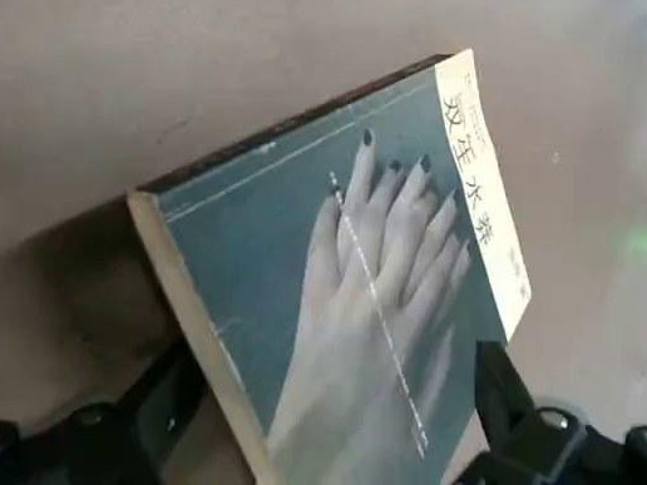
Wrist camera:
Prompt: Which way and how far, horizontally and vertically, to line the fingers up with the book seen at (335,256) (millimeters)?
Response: left: 3, then up: 26

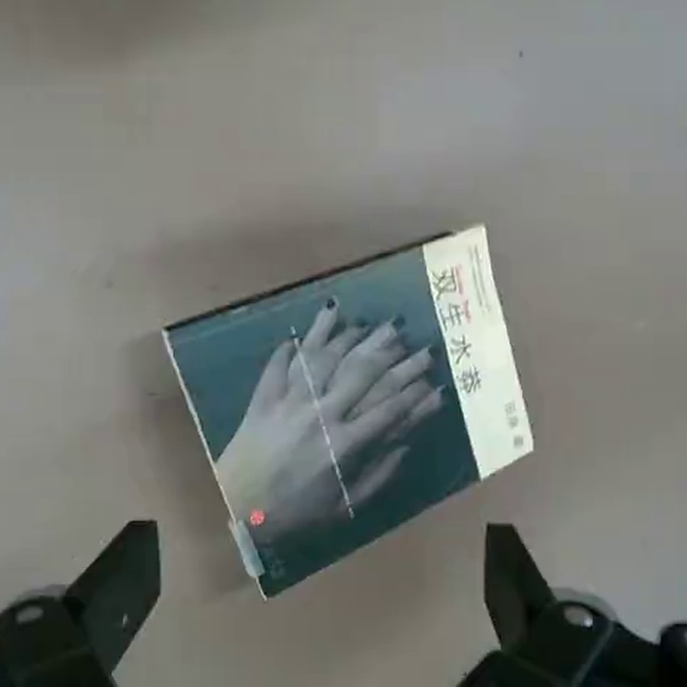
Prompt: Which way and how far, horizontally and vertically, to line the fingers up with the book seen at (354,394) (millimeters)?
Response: right: 5, then up: 2

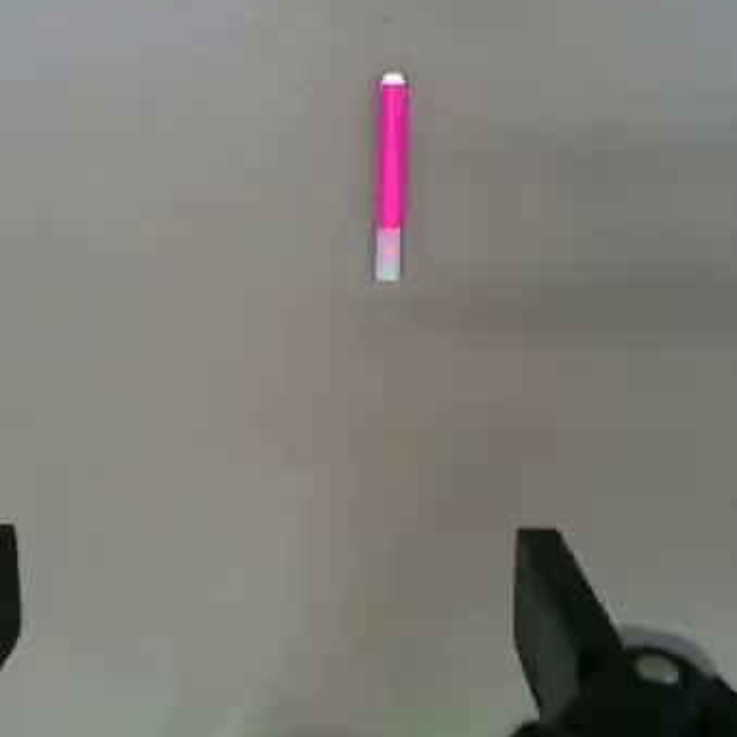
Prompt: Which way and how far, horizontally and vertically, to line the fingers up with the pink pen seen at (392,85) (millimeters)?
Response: right: 49, then up: 115

